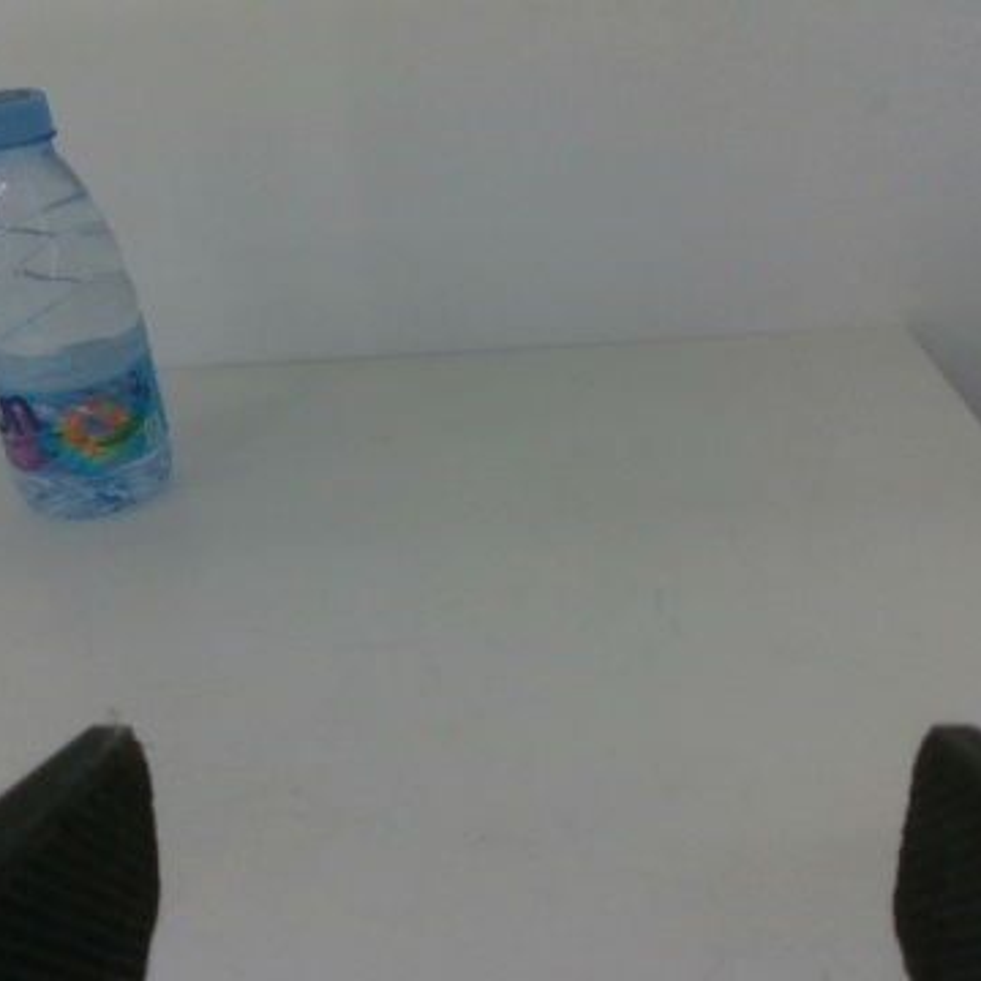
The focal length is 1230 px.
Exercise: find the lateral displacement from the fingertips to the bottle. Reply in plain English.

For the bottle: 16.4 cm to the left.

How far ahead, along the approach direction, is the bottle from the gripper fingers? Reply in plain English.

About 36.8 cm along the axis.

